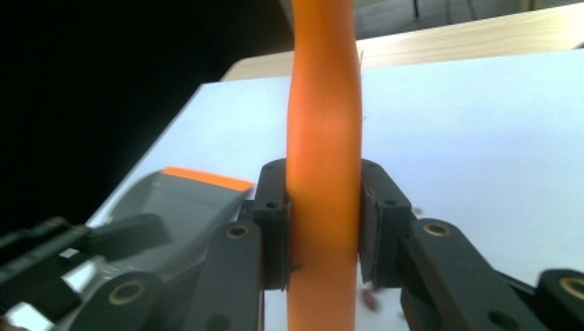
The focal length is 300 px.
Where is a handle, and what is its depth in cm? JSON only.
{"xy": [324, 207], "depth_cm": 8.3}
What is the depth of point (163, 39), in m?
0.917
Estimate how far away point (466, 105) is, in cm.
26.4
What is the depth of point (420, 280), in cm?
6.4
